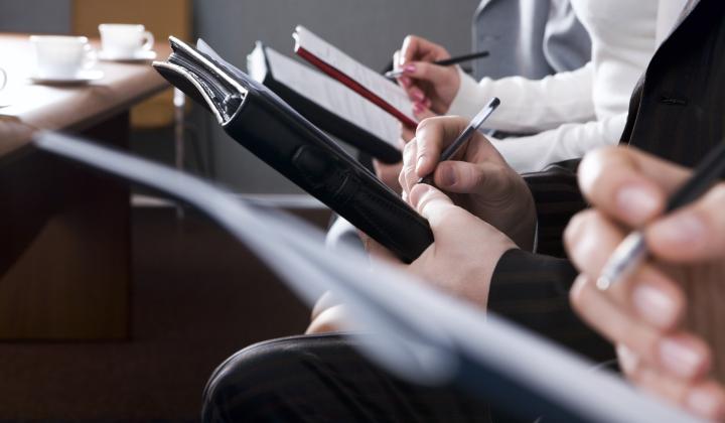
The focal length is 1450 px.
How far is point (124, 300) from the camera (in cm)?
199.2
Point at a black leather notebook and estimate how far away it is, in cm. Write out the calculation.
Location: (295, 148)
Edges: (170, 41), (426, 247)
Apparent size = sqrt((426 - 170)^2 + (247 - 41)^2) = 329 px
Physical size: about 21.1 cm
Distance from the camera = focal length * physical size / apparent size = 1450 * 21.1 / 329 = 93.0 cm
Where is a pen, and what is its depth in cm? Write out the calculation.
Location: (443, 62)
Edges: (385, 75), (489, 53)
Apparent size = sqrt((489 - 385)^2 + (75 - 53)^2) = 106 px
Physical size: about 12.1 cm
Distance from the camera = focal length * physical size / apparent size = 1450 * 12.1 / 106 = 165.5 cm
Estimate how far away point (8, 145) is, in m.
1.130
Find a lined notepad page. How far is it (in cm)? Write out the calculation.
Location: (325, 94)
Edges: (253, 53), (398, 134)
Apparent size = sqrt((398 - 253)^2 + (134 - 53)^2) = 166 px
Physical size: about 17.1 cm
Distance from the camera = focal length * physical size / apparent size = 1450 * 17.1 / 166 = 149.4 cm
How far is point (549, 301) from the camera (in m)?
0.949
